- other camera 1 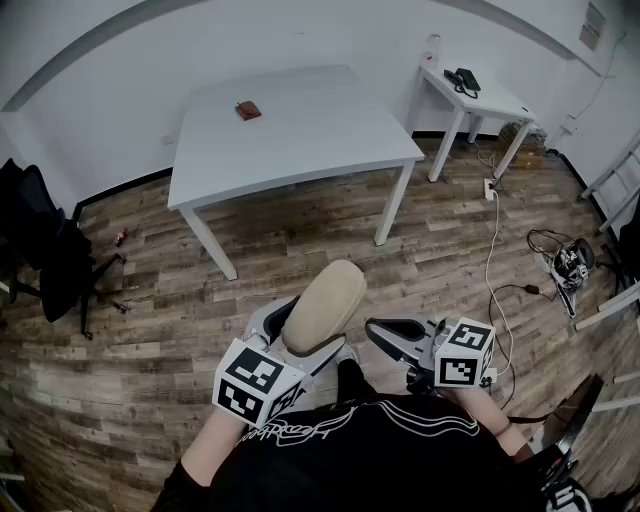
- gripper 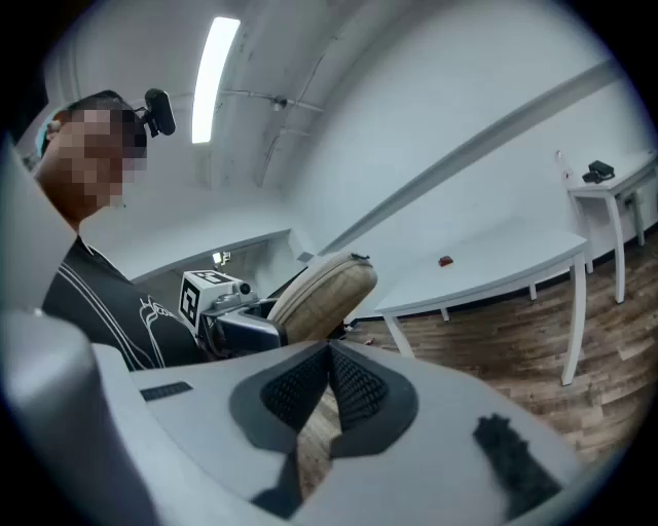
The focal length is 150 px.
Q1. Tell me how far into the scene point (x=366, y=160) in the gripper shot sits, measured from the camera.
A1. Roughly 4.8 ft.

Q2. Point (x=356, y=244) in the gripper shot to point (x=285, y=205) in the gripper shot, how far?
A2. Roughly 5.1 ft.

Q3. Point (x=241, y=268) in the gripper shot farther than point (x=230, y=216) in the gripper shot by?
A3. Roughly 10.6 ft.

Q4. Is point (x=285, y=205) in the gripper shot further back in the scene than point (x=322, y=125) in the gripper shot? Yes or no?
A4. Yes.

